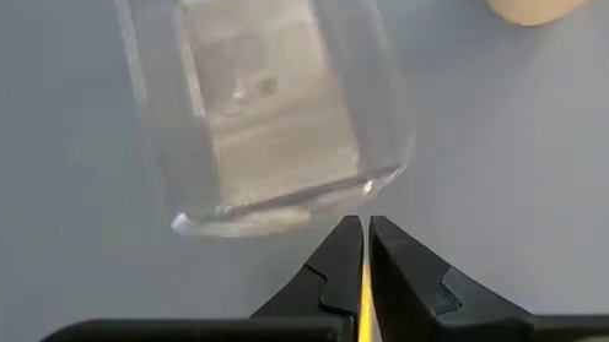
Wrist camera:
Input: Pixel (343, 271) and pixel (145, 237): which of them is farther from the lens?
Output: pixel (145, 237)
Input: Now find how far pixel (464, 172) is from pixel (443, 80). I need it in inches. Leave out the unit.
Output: 3.5
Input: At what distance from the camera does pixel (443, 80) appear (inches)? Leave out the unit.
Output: 14.4
